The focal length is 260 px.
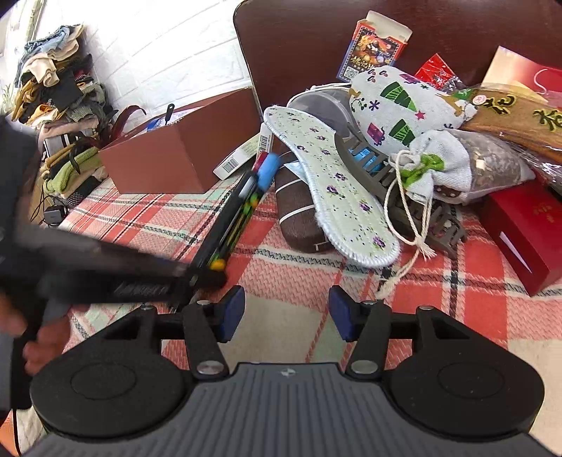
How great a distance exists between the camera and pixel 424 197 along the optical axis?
0.143 m

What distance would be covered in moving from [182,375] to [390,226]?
15.3 cm

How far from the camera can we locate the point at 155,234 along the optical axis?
0.304 metres

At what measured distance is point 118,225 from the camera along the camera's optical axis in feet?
1.165

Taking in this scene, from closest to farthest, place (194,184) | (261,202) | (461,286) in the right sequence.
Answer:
(461,286)
(261,202)
(194,184)

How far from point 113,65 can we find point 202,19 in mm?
335

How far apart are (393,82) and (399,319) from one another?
8.79 inches

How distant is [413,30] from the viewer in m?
0.225

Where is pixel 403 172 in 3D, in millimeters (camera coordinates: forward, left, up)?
(155, -74, 36)

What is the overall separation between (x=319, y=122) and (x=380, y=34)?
0.144 meters

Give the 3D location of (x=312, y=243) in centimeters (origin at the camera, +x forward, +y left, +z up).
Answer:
(19.6, -1.8, -1.1)

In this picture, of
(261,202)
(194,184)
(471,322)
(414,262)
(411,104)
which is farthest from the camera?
(194,184)

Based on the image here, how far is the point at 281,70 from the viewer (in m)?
0.344

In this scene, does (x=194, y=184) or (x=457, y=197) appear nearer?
(x=457, y=197)

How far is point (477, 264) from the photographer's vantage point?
154 millimetres

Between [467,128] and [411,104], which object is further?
[411,104]

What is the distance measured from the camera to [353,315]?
0.311ft

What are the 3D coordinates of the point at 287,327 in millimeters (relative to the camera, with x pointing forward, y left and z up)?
(165, 1, -65)

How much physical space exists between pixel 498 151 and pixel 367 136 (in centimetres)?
12.8

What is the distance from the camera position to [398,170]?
155 millimetres

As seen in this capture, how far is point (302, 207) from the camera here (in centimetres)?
20.5

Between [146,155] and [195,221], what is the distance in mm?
151

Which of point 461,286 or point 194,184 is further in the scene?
point 194,184
